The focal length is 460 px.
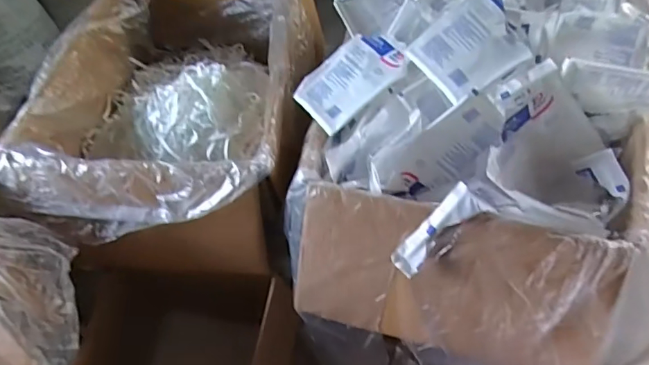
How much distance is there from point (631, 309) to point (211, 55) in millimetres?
936

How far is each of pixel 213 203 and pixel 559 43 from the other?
21.40 inches

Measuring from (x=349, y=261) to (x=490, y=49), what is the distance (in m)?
0.348

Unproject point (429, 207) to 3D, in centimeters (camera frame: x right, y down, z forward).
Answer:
(13.2, 3.1, 58.2)

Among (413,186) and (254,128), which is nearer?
(413,186)

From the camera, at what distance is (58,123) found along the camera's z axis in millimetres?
819

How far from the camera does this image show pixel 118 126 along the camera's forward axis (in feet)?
2.918

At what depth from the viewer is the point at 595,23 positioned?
64.3cm

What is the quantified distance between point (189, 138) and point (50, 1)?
1.521 meters

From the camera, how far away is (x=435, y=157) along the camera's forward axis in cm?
63.5

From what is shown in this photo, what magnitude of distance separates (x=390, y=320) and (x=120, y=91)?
2.529ft

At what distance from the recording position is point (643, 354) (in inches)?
22.83

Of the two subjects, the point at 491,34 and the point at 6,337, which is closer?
the point at 6,337

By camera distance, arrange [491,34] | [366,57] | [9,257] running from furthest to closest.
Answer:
[366,57] > [491,34] > [9,257]

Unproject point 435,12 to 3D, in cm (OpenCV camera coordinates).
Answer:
(17.0, -26.1, 71.0)

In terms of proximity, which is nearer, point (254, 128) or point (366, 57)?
point (366, 57)

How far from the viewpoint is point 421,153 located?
622mm

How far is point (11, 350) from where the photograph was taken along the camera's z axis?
519 mm

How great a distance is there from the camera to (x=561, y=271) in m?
0.552

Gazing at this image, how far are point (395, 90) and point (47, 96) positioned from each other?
59.0cm

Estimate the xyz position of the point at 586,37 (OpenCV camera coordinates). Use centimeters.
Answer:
(36.8, -20.3, 65.1)

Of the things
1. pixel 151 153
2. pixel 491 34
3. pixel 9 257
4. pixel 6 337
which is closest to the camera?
pixel 6 337

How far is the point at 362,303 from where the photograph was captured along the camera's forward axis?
63.5 centimetres
